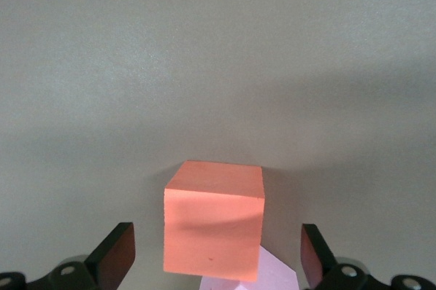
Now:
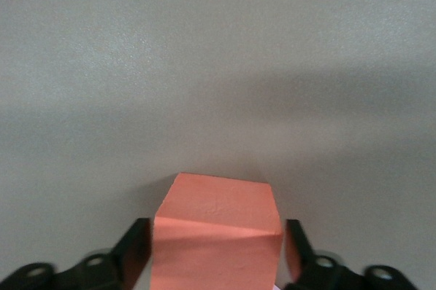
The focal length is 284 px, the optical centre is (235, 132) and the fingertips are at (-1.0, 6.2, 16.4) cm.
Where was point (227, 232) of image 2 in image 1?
[220, 200]
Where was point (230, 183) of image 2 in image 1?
[226, 167]
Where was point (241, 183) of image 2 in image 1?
[236, 167]
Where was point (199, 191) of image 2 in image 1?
[201, 173]
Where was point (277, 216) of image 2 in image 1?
[262, 189]
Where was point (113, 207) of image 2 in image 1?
[134, 191]
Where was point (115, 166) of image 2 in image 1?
[134, 157]
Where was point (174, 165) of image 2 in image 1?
[181, 154]
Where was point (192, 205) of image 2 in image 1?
[194, 182]
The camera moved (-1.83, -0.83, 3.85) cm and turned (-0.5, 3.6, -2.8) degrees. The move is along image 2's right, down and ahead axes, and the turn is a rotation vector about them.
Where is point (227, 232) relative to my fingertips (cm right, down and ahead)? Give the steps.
Match in image 1: (220, 200)
Lens distortion: small
Corrected for the turn = (220, 200) rotated by (0.5, -3.6, 2.8) degrees = (199, 197)
Parallax in y = 197 - 232 = -35 px
Pixels from centre = 197 - 132 = 65 px
Depth = (focal length · move down - pixels from centre · move ahead) / parallax = (284 · (-0.83) - 65 · 3.85) / (-35) = (-235.72 - 250.25) / (-35) = -485.97 / (-35) = 13.9 cm
Right of the camera = (x - centre x) · depth / focal length = (227 - 235) · 13.9 / 284 = -0.4 cm
Down from the camera = (y - centre y) · depth / focal length = (232 - 132) · 13.9 / 284 = 4.9 cm
Offset = (right, down, depth) - fingertips = (-0.4, 4.9, 13.9) - (-1.0, 6.2, 16.4) = (0.6, -1.3, -2.5) cm
Would the fingertips close on that exact spot? maybe
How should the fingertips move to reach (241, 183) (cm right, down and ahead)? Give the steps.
Match in image 1: (236, 167)
Lens distortion: small
Corrected for the turn = (236, 167) rotated by (0.5, -3.6, 2.8) degrees = (216, 164)
Parallax in x = 216 - 241 = -25 px
Pixels from centre = 216 - 235 = -19 px
Depth = (focal length · move right - pixels from centre · move ahead) / parallax = (284 · (-1.83) - (-19) · 3.85) / (-25) = (-519.72 - (-73.15)) / (-25) = -446.57 / (-25) = 17.9 cm
Right of the camera = (x - centre x) · depth / focal length = (241 - 235) · 17.9 / 284 = 0.4 cm
Down from the camera = (y - centre y) · depth / focal length = (183 - 132) · 17.9 / 284 = 3.2 cm
Offset = (right, down, depth) - fingertips = (0.4, 3.2, 17.9) - (-1.0, 6.2, 16.4) = (1.4, -3.0, 1.5) cm
Would the fingertips close on that exact spot? no
